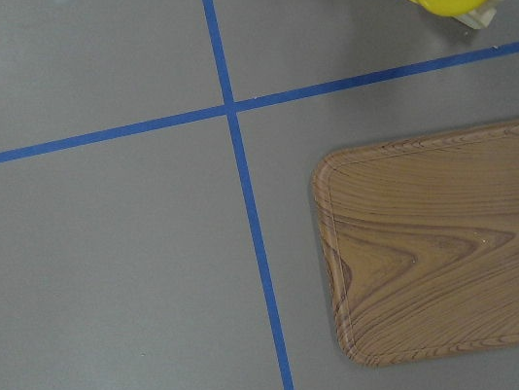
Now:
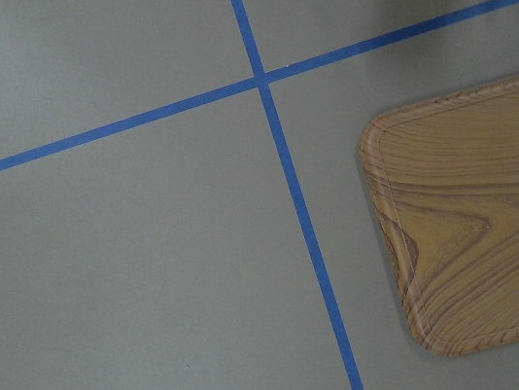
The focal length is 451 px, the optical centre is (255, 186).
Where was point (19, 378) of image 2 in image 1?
out of view
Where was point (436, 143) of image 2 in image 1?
[379, 184]
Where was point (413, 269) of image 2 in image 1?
[345, 292]
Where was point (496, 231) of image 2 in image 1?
[420, 266]
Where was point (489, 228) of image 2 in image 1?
[415, 262]
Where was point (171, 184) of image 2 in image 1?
[140, 194]
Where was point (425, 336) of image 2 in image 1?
[349, 349]
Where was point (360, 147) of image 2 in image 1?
[312, 179]
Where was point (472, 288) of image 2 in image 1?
[394, 312]
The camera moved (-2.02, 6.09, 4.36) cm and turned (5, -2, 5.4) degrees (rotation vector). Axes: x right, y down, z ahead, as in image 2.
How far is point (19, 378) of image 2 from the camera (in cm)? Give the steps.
Match in image 1: out of view, so can't triangulate
Estimated depth ≈ 42.7 cm
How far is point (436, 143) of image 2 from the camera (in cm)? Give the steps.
Match in image 1: (379, 184)
Lens distortion: small
Corrected for the turn = (379, 184) rotated by (-5, 2, -5.4) degrees = (398, 211)
Parallax in y = 211 − 143 = 68 px
Pixels from centre = 211 − 186 = 25 px
Depth = (focal length × move down − pixels from centre × move ahead) ÷ parallax = (451 × 6.09 − 25 × 4.36) ÷ 68 = (2746.59 − 109) ÷ 68 = 2637.59 ÷ 68 = 38.8 cm
